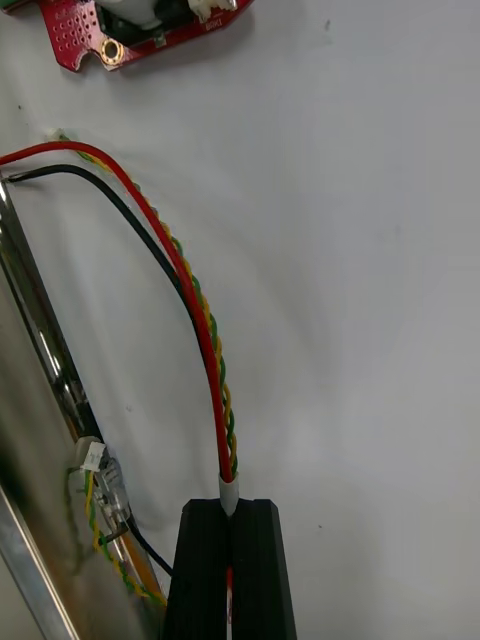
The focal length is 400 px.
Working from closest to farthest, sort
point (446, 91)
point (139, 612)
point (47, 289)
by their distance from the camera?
point (446, 91), point (47, 289), point (139, 612)

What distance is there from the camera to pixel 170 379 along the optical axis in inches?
4.71

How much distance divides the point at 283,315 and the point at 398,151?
5.1cm

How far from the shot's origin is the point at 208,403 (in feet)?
0.397

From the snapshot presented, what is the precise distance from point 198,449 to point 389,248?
8.3 centimetres

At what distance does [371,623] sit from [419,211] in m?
0.145

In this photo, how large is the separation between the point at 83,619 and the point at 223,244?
0.401ft

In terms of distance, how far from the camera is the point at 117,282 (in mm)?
112

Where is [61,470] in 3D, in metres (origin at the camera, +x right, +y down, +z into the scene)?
(-0.051, 0.045, 0.117)

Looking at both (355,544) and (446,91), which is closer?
(446,91)

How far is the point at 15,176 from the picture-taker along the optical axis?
0.343ft

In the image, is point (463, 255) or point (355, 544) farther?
point (355, 544)

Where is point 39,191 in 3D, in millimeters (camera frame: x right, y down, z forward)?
(-52, -34, 105)

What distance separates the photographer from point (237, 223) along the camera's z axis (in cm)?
10.5

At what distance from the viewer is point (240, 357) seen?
116 millimetres

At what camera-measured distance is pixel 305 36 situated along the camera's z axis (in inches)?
3.57

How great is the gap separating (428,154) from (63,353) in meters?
0.113

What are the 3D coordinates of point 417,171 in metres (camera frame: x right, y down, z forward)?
(0.047, -0.037, 0.098)

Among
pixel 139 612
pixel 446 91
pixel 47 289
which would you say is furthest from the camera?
pixel 139 612

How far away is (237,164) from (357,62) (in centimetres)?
3.6

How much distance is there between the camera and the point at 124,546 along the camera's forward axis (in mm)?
131

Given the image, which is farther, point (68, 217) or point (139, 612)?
point (139, 612)

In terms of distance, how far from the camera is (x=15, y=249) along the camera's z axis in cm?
10.6
